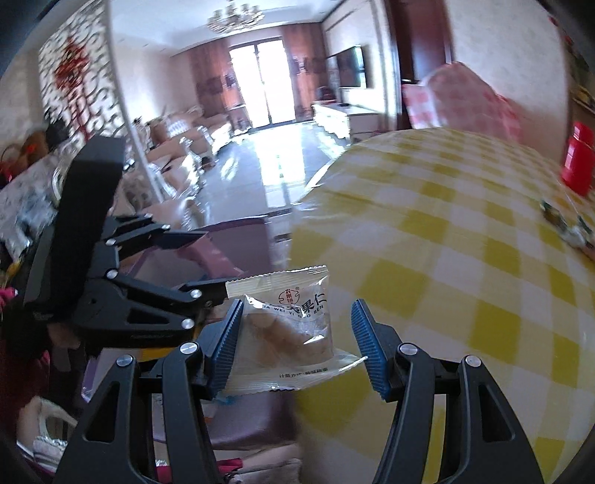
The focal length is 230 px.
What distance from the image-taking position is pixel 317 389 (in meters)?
0.142

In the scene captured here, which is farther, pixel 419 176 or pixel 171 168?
pixel 171 168

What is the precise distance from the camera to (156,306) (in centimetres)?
12.4

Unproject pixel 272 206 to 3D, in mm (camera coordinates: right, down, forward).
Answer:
(-240, -351, 1955)

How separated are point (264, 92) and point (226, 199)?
3.383 m

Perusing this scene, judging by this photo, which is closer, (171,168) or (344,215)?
(344,215)

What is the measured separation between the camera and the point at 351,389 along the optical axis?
0.450 ft

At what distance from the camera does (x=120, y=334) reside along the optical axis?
8.9cm

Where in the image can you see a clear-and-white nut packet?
(294, 328)

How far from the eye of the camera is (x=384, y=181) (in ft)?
1.181

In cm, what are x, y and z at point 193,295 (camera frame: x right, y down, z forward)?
(-7.0, 3.2, 13.7)

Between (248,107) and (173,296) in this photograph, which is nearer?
(173,296)

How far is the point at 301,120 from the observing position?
14.908ft

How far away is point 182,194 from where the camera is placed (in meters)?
1.925

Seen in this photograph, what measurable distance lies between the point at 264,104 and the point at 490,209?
5116 mm

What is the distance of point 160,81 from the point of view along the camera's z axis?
278.3 centimetres

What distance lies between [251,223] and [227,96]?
16.558 feet

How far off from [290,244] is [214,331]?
7.47 inches
